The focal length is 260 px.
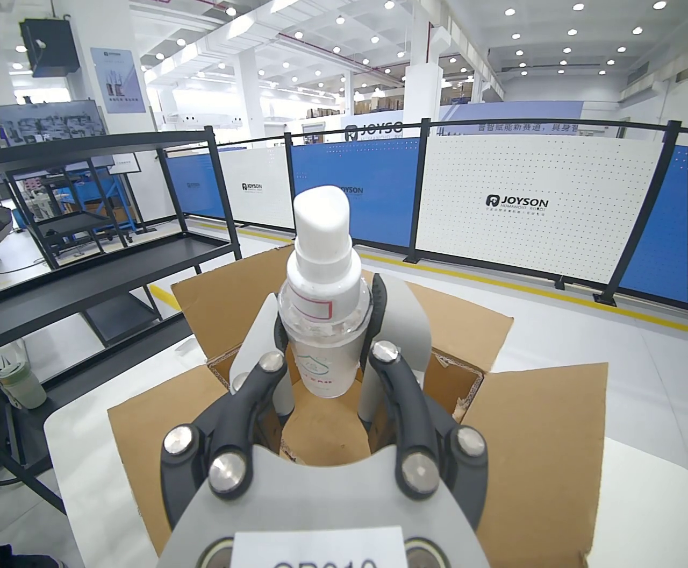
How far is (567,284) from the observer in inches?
76.59

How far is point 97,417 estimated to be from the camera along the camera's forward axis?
474 millimetres

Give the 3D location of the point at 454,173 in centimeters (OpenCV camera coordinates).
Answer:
(96.5, -90.3, 202.1)

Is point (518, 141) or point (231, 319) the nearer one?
point (231, 319)

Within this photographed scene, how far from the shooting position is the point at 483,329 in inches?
14.86

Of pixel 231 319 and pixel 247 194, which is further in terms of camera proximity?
pixel 247 194

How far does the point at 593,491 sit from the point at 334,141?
9.063 ft

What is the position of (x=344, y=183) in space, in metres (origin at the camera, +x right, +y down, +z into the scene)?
(0.101, -1.021, 2.564)

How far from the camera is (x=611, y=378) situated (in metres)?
1.188

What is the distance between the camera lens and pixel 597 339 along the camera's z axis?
142.8cm

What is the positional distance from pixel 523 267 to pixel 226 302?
2343 mm

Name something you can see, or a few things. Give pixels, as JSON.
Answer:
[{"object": "bottle", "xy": [322, 302]}]

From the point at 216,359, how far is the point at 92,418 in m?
0.352

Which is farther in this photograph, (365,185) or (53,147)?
(365,185)

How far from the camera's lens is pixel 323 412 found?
46.1cm

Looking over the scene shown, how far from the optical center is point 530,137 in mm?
1663

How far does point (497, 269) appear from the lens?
7.014 ft

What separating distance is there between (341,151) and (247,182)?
1.352 metres
